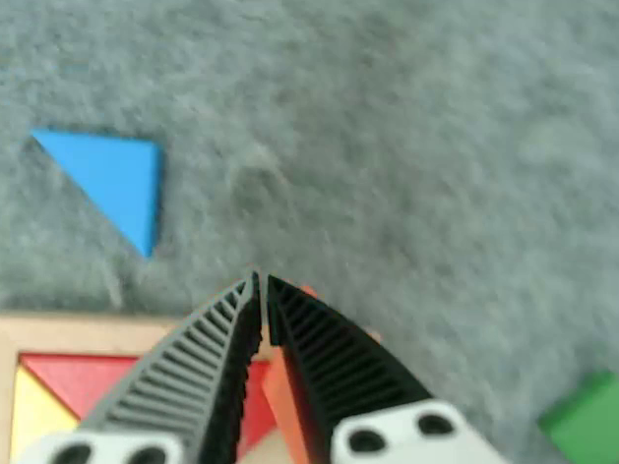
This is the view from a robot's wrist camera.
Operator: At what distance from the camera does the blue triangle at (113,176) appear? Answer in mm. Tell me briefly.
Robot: The blue triangle at (113,176) is at a depth of 130 mm.
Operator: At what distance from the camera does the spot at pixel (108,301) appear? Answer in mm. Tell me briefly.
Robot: The spot at pixel (108,301) is at a depth of 140 mm.
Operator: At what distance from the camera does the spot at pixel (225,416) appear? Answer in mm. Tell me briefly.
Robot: The spot at pixel (225,416) is at a depth of 88 mm.
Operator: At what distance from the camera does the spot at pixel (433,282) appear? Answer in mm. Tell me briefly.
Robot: The spot at pixel (433,282) is at a depth of 167 mm.
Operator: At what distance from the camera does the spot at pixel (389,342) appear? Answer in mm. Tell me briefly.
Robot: The spot at pixel (389,342) is at a depth of 164 mm.
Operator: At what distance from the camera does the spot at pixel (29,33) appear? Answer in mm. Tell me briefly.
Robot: The spot at pixel (29,33) is at a depth of 132 mm.
